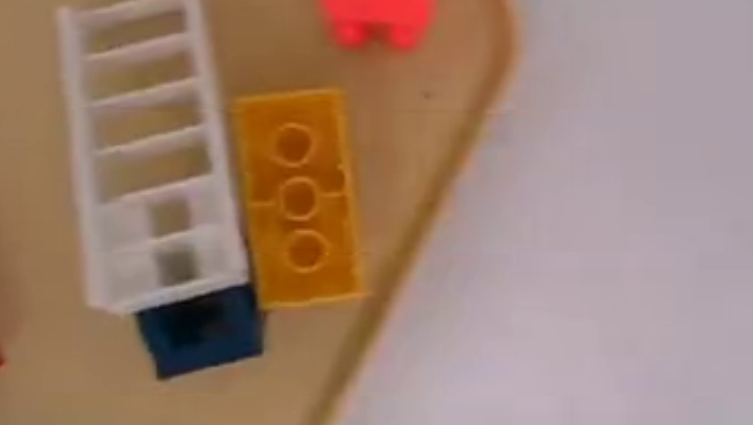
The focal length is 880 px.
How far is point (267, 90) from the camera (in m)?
0.284
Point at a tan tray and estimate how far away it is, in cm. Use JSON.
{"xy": [18, 168], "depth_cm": 28.1}
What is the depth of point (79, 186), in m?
0.247
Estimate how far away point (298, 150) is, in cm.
26.6
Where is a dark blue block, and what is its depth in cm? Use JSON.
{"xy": [199, 336], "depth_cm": 25.7}
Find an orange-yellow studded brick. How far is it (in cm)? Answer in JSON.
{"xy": [304, 197], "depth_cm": 26.7}
